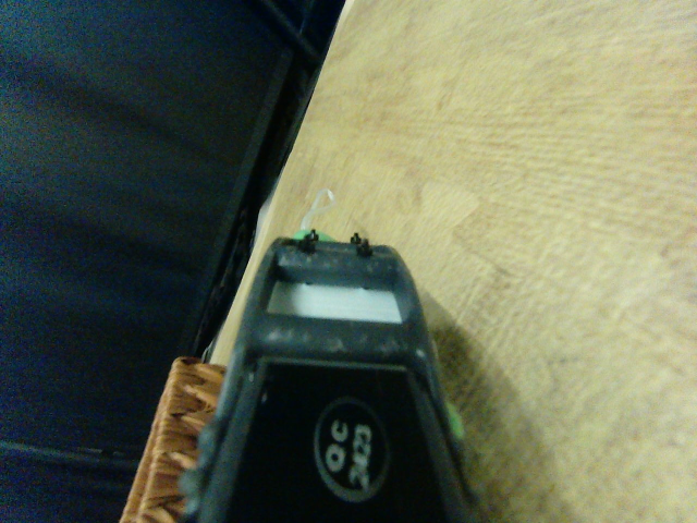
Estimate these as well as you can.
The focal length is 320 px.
[INFO] lens-to-point at (x=628, y=463) distance: 2.6 inches
[INFO] depth to the point at (x=674, y=210): 3.0 inches
[INFO] range the point at (x=628, y=463) to the point at (x=674, y=210): 2.4 inches
